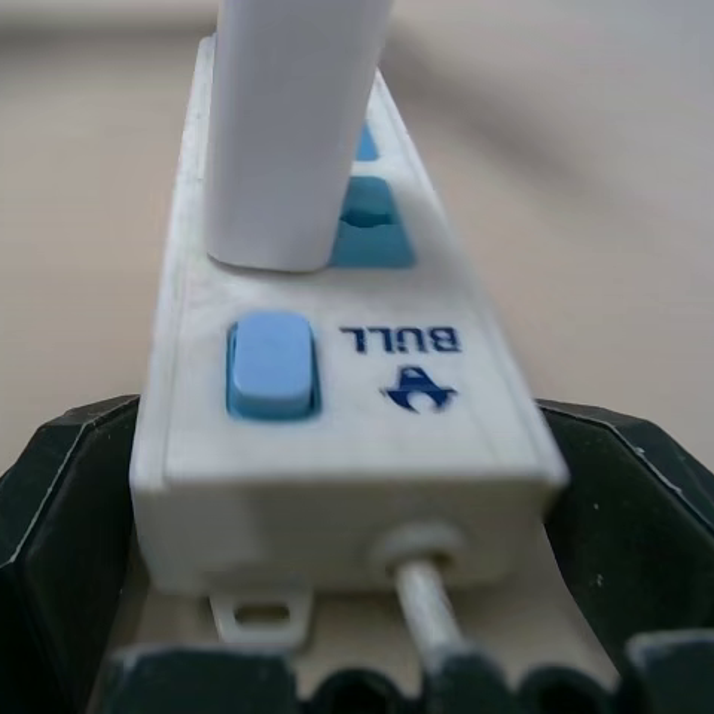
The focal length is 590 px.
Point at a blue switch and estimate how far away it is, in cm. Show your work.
Pixel: (271, 365)
Edge pixels: (226, 365), (316, 365)
Span in pixels = 316 − 226 = 90 px
True span ≈ 1.2 cm
Distance from the camera = focal length × true span / span in pixels = 590 × 1.2 / 90 = 7.9 cm
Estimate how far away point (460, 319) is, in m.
0.09
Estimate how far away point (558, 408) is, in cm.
8.4
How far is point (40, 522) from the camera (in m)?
0.06
